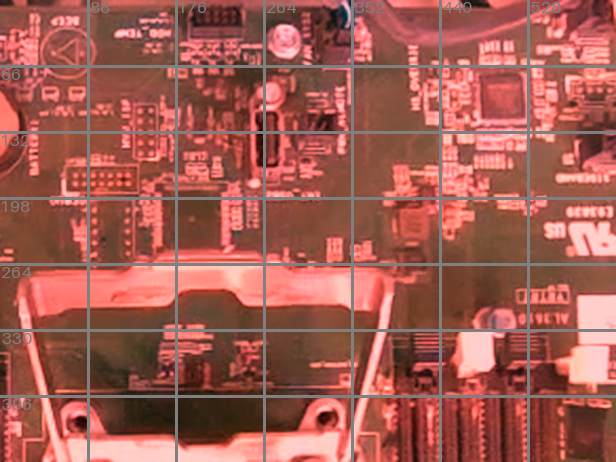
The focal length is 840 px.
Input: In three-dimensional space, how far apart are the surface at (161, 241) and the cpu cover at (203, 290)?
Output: 1.5 centimetres
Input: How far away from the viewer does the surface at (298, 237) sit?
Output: 19.5 centimetres
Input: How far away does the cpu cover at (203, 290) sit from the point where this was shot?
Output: 19.1 centimetres
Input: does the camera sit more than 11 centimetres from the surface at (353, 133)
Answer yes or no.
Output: Yes
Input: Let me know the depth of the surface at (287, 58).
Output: 20.1 centimetres
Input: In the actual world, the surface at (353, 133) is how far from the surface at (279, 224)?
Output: 2.8 centimetres
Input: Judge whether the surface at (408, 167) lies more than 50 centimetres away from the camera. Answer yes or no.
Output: No
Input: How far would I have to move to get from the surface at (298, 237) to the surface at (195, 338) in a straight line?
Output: 3.3 centimetres
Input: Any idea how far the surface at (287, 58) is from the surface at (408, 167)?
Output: 3.8 centimetres
